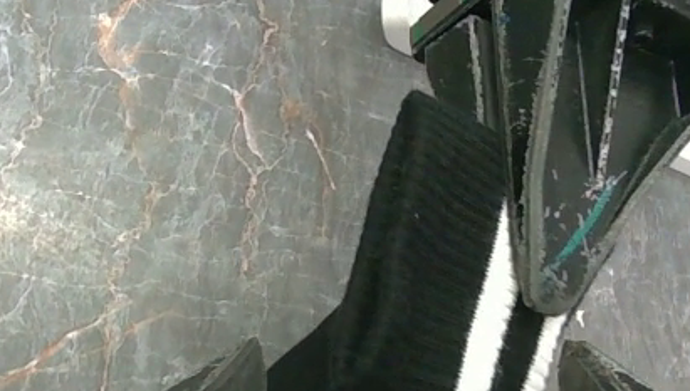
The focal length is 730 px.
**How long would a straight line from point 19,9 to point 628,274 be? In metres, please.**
roughly 0.377 m

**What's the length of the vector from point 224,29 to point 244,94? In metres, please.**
roughly 0.035 m

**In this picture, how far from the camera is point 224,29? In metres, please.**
roughly 0.376 m

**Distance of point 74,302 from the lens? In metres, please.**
roughly 0.301 m

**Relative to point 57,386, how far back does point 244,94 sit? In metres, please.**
roughly 0.083 m

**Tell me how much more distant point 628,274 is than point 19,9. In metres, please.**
roughly 0.137 m

